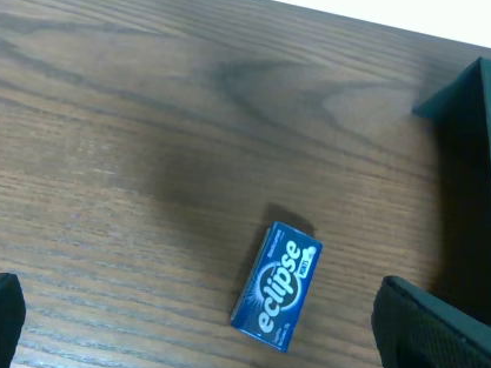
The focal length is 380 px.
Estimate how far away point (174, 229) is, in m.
0.28
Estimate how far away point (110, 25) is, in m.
0.33
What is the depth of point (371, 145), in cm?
32.7
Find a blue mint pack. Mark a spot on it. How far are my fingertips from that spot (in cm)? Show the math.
Where the fingertips would meet: pixel (192, 295), depth: about 9.5 cm
Blue mint pack: pixel (265, 316), depth: about 24.8 cm
Ahead = object depth - fingertip depth = 24.8 - 9.5 = 15.3 cm
Right of the fingertips: about 4.6 cm
Down from the fingertips: about 6.8 cm
Straight-line distance = sqrt(ahead^2 + right^2 + down^2) = sqrt(15.3^2 + 4.6^2 + 6.8^2) = 17.4 cm
